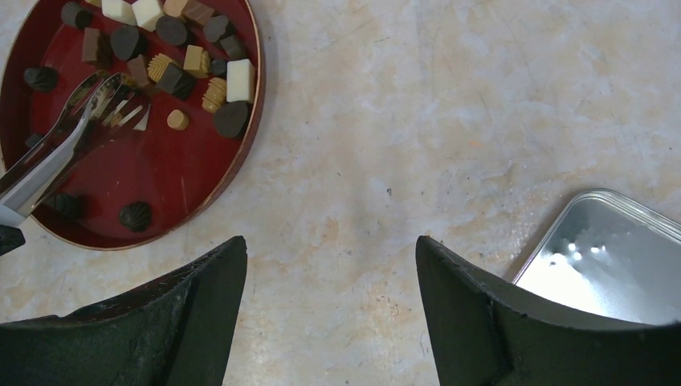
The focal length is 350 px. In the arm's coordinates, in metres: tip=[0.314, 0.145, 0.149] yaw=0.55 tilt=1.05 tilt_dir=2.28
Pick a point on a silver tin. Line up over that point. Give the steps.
Silver tin: pixel (601, 267)
Spot straight below the gripper: (380, 247)
Error right in the image ≈ 0.153 m
Error up in the image ≈ -0.014 m
Image right, in the arm's axes = (cos(yaw), sin(yaw)) = (cos(0.55), sin(0.55)) = (0.853, 0.523)
Image up, in the arm's axes = (-sin(yaw), cos(yaw)) = (-0.523, 0.853)
Move = error right × image right + error up × image up = 0.153 × (0.853, 0.523) + (-0.014) × (-0.523, 0.853) = (0.138, 0.068) m
Goal = tip + move = (0.314, 0.145) + (0.138, 0.068) = (0.452, 0.213) m
Distance to move = √(0.138² + 0.068²) = 0.154 m
Lined up before moving (within 0.02 m)? 0.154 ≥ 0.02, so no
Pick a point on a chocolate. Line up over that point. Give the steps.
Chocolate: pixel (176, 84)
Spot straight below the gripper: (380, 247)
Error right in the image ≈ -0.174 m
Error up in the image ≈ 0.143 m
Image right, in the arm's axes = (cos(yaw), sin(yaw)) = (cos(0.55), sin(0.55)) = (0.853, 0.523)
Image up, in the arm's axes = (-sin(yaw), cos(yaw)) = (-0.523, 0.853)
Move = error right × image right + error up × image up = -0.174 × (0.853, 0.523) + 0.143 × (-0.523, 0.853) = (-0.223, 0.031) m
Goal = tip + move = (0.314, 0.145) + (-0.223, 0.031) = (0.091, 0.176) m
Distance to move = √((-0.223)² + 0.031²) = 0.225 m
Lined up before moving (within 0.02 m)? 0.225 ≥ 0.02, so no
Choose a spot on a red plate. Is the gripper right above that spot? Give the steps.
Red plate: pixel (169, 168)
Spot straight below the gripper: (380, 247)
Error right in the image ≈ -0.198 m
Error up in the image ≈ 0.073 m
Image right, in the arm's axes = (cos(yaw), sin(yaw)) = (cos(0.55), sin(0.55)) = (0.853, 0.523)
Image up, in the arm's axes = (-sin(yaw), cos(yaw)) = (-0.523, 0.853)
Move = error right × image right + error up × image up = -0.198 × (0.853, 0.523) + 0.073 × (-0.523, 0.853) = (-0.207, -0.041) m
Goal = tip + move = (0.314, 0.145) + (-0.207, -0.041) = (0.107, 0.104) m
Distance to move = √((-0.207)² + (-0.041)²) = 0.211 m
Lined up (within 0.02 m)? 0.211 ≥ 0.02, so no
